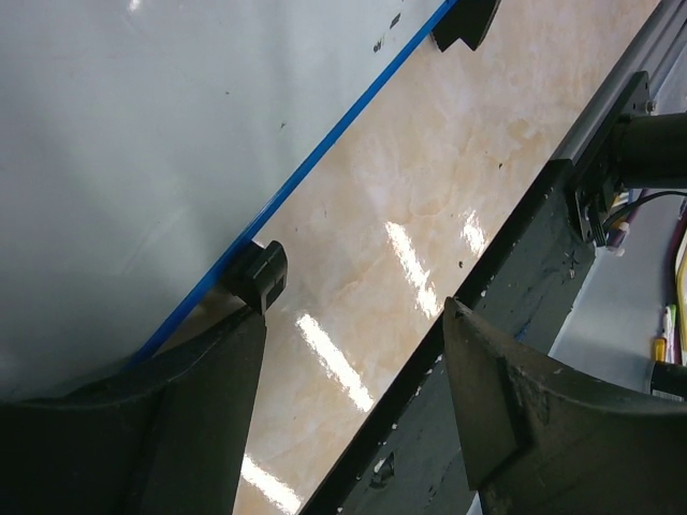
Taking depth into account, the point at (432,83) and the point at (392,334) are five inches apart.
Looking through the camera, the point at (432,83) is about eight inches away.
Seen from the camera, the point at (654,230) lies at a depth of twenty-one inches.
